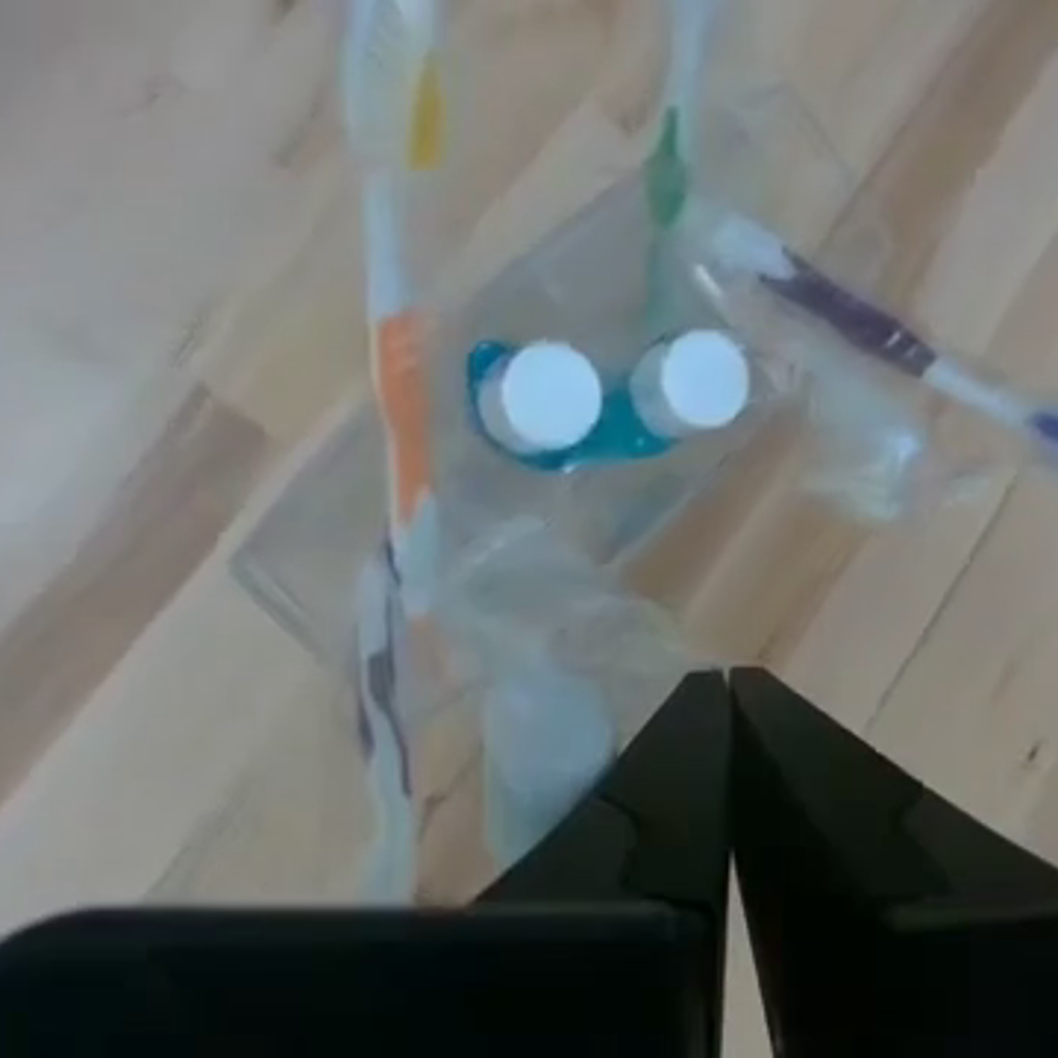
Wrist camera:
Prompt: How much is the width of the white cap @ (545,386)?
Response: about 2.5 cm

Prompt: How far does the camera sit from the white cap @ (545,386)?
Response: about 20.4 cm

